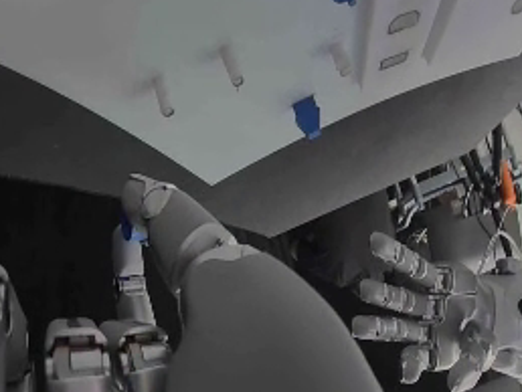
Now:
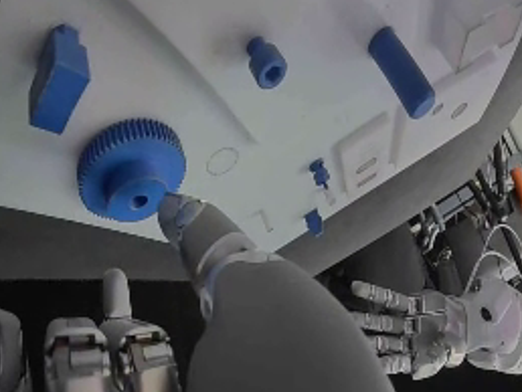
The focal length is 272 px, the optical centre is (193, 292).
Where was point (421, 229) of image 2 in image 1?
[397, 205]
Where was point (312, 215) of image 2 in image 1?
[306, 104]
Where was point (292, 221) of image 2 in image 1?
[273, 109]
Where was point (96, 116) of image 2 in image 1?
out of view
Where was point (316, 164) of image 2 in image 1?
out of view
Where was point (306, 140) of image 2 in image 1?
out of view
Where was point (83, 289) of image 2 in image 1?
out of view
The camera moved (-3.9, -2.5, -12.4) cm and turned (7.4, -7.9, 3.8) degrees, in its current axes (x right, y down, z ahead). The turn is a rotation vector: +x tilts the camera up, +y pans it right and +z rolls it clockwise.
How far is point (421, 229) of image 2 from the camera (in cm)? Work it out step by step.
In image 1: (397, 205)
Lens distortion: too large to triangulate
Depth by eye: about 126.4 cm
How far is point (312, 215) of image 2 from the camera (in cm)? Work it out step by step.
In image 1: (306, 104)
Lens distortion: too large to triangulate
Depth by eye: about 30.7 cm
